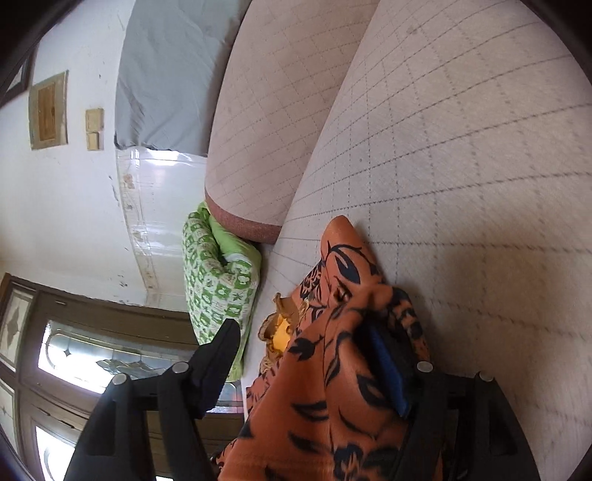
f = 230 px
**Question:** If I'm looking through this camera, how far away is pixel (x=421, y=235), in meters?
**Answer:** Approx. 0.124 m.

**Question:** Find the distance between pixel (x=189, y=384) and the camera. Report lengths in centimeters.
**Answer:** Approx. 6.5 cm.

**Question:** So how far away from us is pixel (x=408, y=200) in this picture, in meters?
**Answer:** Approx. 0.137 m.

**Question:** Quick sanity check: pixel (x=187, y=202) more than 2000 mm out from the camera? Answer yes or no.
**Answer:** No.

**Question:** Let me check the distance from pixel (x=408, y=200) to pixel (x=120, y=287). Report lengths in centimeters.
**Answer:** Approx. 155.2 cm.

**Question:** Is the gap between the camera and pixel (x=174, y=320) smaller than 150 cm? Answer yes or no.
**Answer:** Yes.

